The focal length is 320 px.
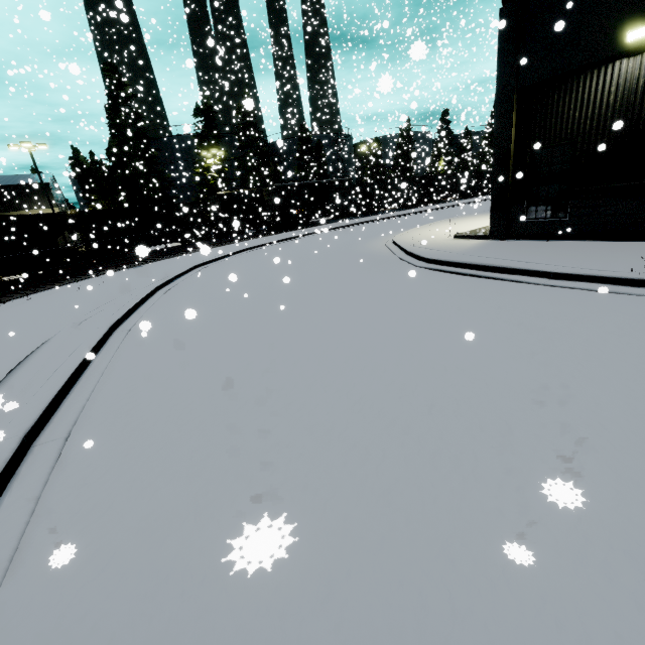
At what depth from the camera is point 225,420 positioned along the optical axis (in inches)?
172

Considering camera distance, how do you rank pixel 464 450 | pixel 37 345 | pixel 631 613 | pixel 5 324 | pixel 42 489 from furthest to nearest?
pixel 5 324 > pixel 37 345 > pixel 42 489 > pixel 464 450 > pixel 631 613

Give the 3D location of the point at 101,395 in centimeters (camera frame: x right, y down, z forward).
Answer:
(-380, 126, 554)

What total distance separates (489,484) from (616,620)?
107cm

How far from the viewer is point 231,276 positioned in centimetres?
386

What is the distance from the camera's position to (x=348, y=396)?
4.54 m

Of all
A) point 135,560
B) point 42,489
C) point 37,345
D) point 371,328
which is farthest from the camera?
point 37,345

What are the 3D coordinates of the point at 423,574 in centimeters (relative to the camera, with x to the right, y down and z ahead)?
(73, 181, 231)

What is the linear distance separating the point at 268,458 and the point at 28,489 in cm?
264

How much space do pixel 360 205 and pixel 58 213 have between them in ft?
101

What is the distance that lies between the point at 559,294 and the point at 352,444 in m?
6.46

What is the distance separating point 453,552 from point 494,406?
199 centimetres

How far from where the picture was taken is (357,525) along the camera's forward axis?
273 cm

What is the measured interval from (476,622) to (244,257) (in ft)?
69.5

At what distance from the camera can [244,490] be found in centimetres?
323

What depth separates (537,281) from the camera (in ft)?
26.6

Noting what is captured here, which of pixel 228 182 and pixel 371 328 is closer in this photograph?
pixel 371 328

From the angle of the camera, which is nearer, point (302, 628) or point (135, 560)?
point (302, 628)

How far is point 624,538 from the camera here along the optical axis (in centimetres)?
236

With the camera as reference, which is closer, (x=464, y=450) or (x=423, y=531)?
(x=423, y=531)

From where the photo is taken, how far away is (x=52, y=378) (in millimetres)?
5781

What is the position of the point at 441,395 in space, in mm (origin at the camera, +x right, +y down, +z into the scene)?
(1588, 972, 4289)

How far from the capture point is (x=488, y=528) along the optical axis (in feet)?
8.43
